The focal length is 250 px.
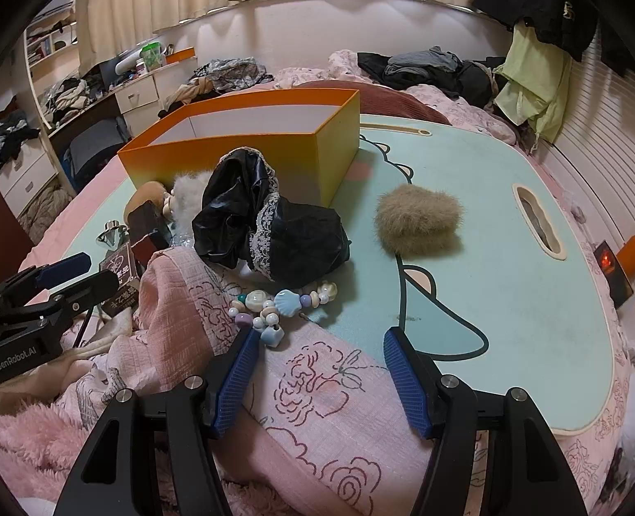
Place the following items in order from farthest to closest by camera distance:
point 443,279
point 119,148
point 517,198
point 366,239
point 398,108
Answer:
point 119,148
point 398,108
point 517,198
point 366,239
point 443,279

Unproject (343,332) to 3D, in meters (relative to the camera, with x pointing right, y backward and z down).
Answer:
(0.014, -0.129, 0.039)

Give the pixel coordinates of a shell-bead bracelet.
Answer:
[279,304]

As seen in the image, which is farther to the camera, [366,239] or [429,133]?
[429,133]

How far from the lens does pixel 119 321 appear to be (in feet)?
0.387

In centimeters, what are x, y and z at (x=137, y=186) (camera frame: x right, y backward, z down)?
(-21.2, -23.5, -8.7)

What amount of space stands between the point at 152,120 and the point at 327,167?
1539mm

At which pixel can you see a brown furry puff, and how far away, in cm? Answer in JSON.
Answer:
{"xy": [419, 224], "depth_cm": 14.1}

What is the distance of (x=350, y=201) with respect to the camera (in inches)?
7.82

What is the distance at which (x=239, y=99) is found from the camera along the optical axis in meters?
0.251

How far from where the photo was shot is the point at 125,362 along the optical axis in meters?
0.074

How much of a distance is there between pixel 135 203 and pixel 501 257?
310mm

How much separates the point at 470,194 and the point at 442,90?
89.5cm

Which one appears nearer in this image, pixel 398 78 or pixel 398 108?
pixel 398 108

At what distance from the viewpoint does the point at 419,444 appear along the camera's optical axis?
70 mm

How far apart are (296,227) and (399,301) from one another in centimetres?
7.1

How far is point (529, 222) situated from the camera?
171 mm

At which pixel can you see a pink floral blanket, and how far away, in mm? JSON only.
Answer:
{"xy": [320, 403], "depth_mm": 89}

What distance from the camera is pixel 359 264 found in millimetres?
158

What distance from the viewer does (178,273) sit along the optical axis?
0.101 meters
